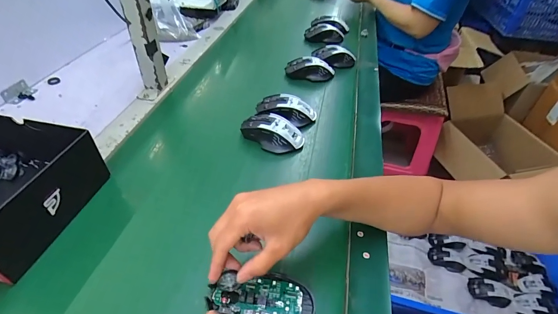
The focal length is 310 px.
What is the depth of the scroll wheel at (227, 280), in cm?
33.2
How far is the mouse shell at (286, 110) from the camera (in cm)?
60.5
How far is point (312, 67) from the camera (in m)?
0.721
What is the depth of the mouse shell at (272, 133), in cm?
55.9
